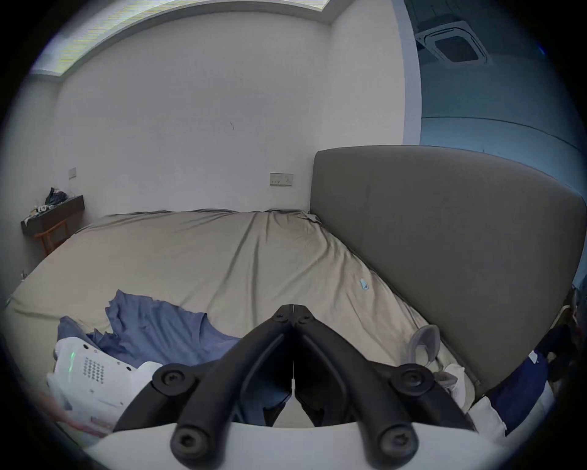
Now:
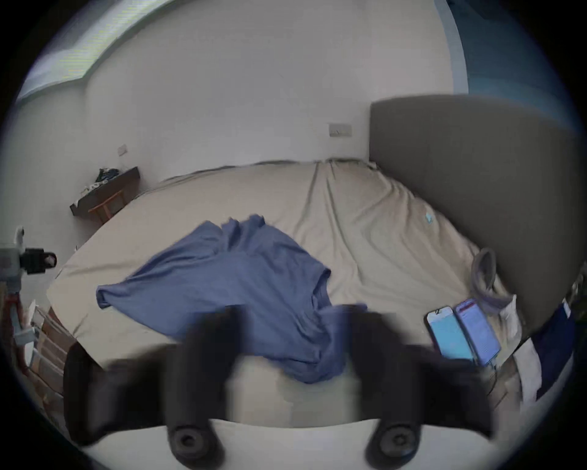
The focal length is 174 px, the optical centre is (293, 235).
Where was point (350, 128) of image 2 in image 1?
[292, 177]
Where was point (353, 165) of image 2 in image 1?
[292, 217]
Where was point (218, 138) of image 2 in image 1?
[158, 180]
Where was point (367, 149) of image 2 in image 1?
[308, 200]
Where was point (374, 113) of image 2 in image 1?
[316, 163]
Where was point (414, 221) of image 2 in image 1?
[346, 292]
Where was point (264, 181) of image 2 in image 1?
[193, 237]
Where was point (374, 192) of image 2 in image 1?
[305, 255]
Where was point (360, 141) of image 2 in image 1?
[302, 190]
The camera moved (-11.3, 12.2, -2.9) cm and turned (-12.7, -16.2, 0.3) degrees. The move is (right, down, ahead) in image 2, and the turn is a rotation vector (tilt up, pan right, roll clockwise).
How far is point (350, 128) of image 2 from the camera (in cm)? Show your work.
Same point in image 1: (292, 177)
Lens distortion: too large to triangulate
Estimated depth ≈ 116.1 cm
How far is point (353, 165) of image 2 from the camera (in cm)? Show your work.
Same point in image 1: (292, 217)
Lens distortion: too large to triangulate
Estimated depth ≈ 118.6 cm
